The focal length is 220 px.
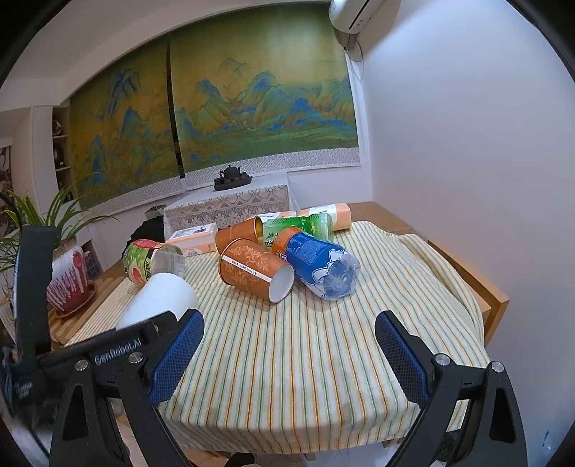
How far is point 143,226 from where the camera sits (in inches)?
54.15

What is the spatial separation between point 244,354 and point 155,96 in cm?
214.1

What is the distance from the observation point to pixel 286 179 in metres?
1.255

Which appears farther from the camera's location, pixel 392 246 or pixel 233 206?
pixel 233 206

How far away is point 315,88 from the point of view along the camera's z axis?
1424 mm

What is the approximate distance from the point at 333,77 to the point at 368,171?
2.852ft

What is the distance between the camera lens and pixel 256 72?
4.415 feet

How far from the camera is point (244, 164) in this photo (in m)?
1.679

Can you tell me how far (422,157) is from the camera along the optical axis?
960 millimetres

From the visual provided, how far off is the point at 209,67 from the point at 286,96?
28.48 inches

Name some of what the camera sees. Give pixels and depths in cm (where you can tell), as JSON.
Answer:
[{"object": "green bottle", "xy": [299, 223]}, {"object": "cloth", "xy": [288, 359], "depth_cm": 19.7}]

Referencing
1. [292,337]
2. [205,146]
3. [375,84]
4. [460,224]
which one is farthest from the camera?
[205,146]

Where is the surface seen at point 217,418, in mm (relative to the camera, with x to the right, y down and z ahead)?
(-60, 144, 140)

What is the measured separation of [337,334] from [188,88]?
202.7 cm

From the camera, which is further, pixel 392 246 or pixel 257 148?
pixel 257 148

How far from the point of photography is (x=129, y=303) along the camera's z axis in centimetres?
30.6

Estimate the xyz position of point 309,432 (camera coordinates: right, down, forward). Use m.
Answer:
(0.016, 0.147, 0.131)

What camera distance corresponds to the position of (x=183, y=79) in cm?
130.8
